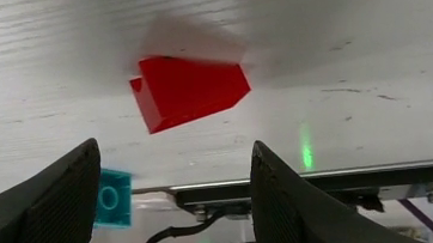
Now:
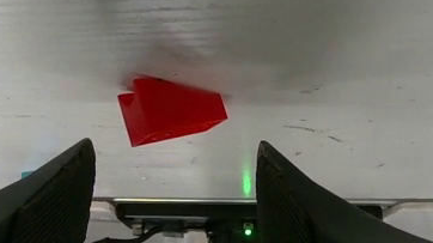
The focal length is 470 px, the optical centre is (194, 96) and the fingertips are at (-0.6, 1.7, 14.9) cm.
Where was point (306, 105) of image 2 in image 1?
[342, 64]
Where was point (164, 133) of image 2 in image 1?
[181, 115]
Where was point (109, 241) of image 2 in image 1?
[173, 230]
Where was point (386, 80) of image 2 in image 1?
[431, 21]
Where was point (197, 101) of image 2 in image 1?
[213, 76]
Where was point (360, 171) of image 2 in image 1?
[427, 129]
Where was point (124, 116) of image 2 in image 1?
[138, 103]
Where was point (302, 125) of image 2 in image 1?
[342, 86]
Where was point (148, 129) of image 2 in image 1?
[161, 114]
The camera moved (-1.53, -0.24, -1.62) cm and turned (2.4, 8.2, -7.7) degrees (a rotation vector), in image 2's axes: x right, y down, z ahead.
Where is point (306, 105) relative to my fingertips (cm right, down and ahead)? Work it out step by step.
Match in image 1: (342, 64)
Lens distortion: small
With the camera's turn undone = (342, 64) rotated by (-2.4, -8.2, 7.7) degrees = (272, 99)
Parallax in x = 272 - 306 = -34 px
Pixels from centre = 272 - 194 = 78 px
Depth = (focal length * move right - pixels from centre * move ahead) / parallax = (470 * (-1.53) - 78 * (-1.62)) / (-34) = (-719.1 - (-126.36)) / (-34) = -592.74 / (-34) = 17.4 cm
Right of the camera = (x - centre x) * depth / focal length = (306 - 194) * 17.4 / 470 = 4.1 cm
Down from the camera = (y - centre y) * depth / focal length = (105 - 96) * 17.4 / 470 = 0.3 cm
Offset = (right, down, depth) - fingertips = (4.1, 0.3, 17.4) - (-0.6, 1.7, 14.9) = (4.7, -1.4, 2.5) cm
Between the fingers? no
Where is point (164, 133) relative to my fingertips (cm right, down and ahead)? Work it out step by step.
Match in image 1: (181, 115)
Lens distortion: small
With the camera's turn undone = (181, 115) rotated by (-2.4, -8.2, 7.7) degrees = (109, 129)
Parallax in x = 109 - 164 = -55 px
Pixels from centre = 109 - 194 = -85 px
Depth = (focal length * move right - pixels from centre * move ahead) / parallax = (470 * (-1.53) - (-85) * (-1.62)) / (-55) = (-719.1 - 137.7) / (-55) = -856.8 / (-55) = 15.6 cm
Right of the camera = (x - centre x) * depth / focal length = (164 - 194) * 15.6 / 470 = -1.0 cm
Down from the camera = (y - centre y) * depth / focal length = (133 - 96) * 15.6 / 470 = 1.2 cm
Offset = (right, down, depth) - fingertips = (-1.0, 1.2, 15.6) - (-0.6, 1.7, 14.9) = (-0.4, -0.5, 0.7) cm
Between the fingers? maybe
